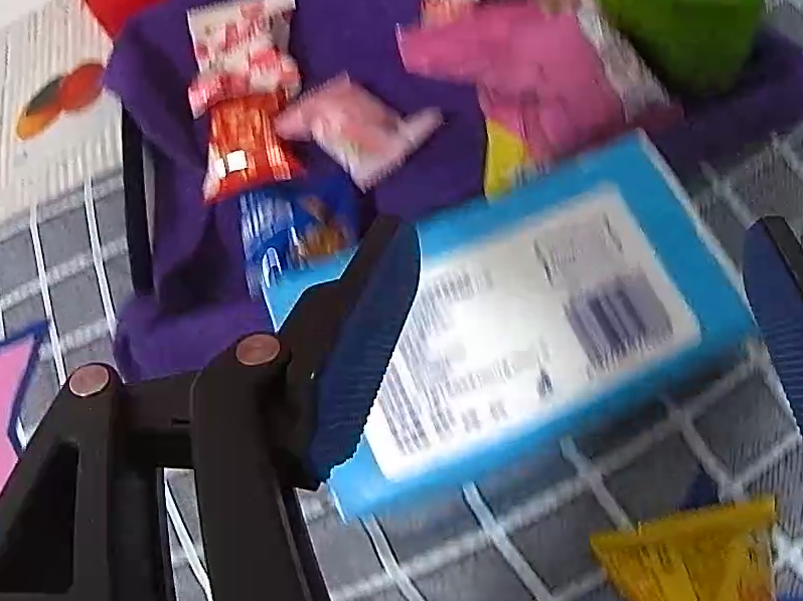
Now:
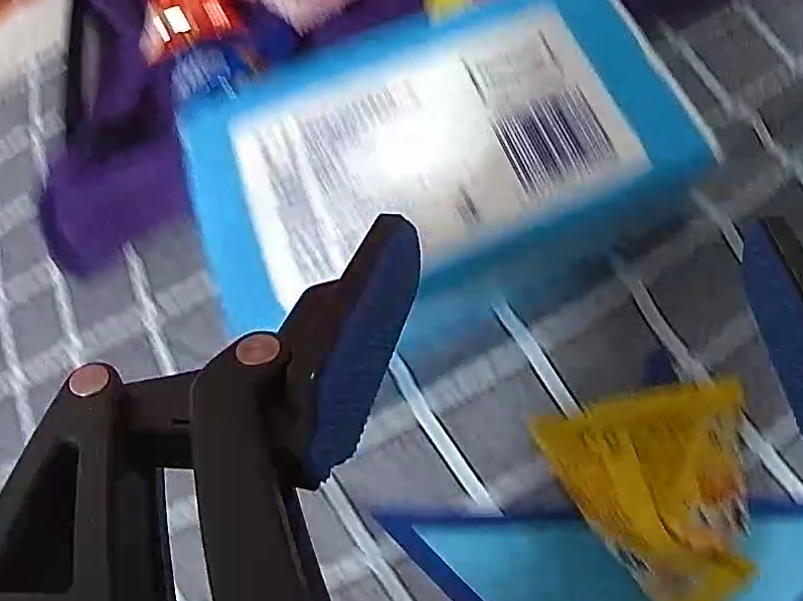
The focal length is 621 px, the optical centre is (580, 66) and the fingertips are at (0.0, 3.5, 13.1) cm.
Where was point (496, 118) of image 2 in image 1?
[567, 300]
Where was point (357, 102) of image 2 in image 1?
[436, 283]
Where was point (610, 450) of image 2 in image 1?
[662, 565]
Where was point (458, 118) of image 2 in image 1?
[530, 298]
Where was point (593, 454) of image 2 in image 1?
[647, 569]
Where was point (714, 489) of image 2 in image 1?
[752, 598]
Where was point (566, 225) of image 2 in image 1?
[628, 393]
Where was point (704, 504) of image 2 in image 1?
out of view
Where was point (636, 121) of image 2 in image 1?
[688, 293]
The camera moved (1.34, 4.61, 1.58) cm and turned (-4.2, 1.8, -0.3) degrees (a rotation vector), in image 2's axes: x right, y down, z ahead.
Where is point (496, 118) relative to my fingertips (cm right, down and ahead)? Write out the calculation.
In image 1: (567, 300)
Lens distortion: too large to triangulate
Estimated depth: about 18.1 cm
Right of the camera = (x - centre x) * depth / focal length = (496 - 580) * 18.1 / 621 = -2.4 cm
Down from the camera = (y - centre y) * depth / focal length = (118 - 66) * 18.1 / 621 = 1.5 cm
Offset = (right, down, depth) - fingertips = (-2.4, 1.5, 18.1) - (0.0, 3.5, 13.1) = (-2.4, -2.0, 5.0) cm
Between the fingers? no
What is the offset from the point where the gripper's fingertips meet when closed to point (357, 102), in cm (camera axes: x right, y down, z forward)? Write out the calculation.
In image 1: (436, 283)
Lens distortion: too large to triangulate
Estimated depth: about 18.0 cm
Right of the camera: about -6.8 cm
Down from the camera: about 1.1 cm
Offset = (right, down, depth) - fingertips = (-6.8, 1.1, 18.0) - (0.0, 3.5, 13.1) = (-6.8, -2.4, 4.9) cm
Between the fingers? no
